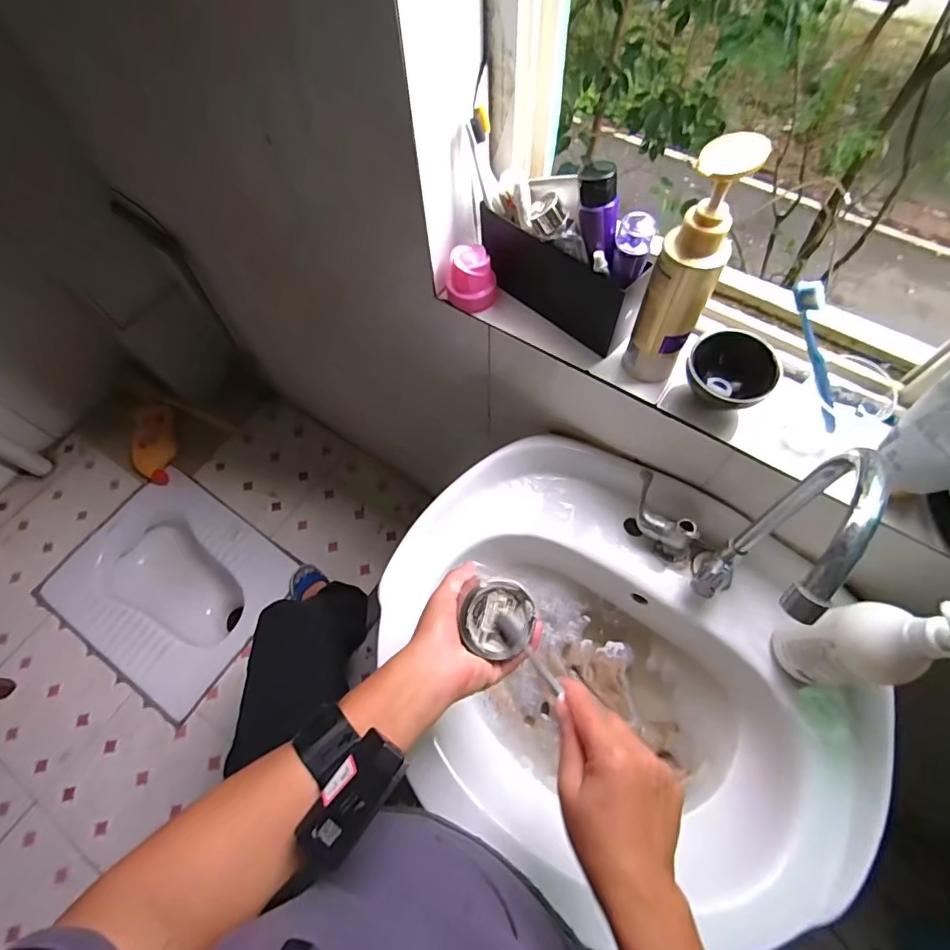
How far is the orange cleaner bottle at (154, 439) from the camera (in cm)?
132.1
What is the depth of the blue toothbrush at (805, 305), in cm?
42.2
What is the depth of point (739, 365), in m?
0.476
